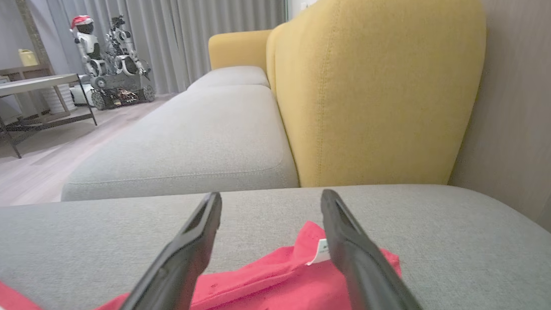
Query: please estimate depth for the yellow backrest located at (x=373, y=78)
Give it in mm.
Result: Depth: 423mm.
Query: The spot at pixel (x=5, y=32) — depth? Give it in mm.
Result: 2491mm, roughly.
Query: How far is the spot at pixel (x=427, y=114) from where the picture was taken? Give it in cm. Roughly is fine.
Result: 45cm or so.
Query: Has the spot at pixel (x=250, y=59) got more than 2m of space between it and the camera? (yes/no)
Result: Yes
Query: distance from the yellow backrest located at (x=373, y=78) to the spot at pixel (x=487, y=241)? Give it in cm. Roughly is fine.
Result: ~28cm
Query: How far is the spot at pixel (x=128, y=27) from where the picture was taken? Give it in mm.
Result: Somewhere near 3309mm.
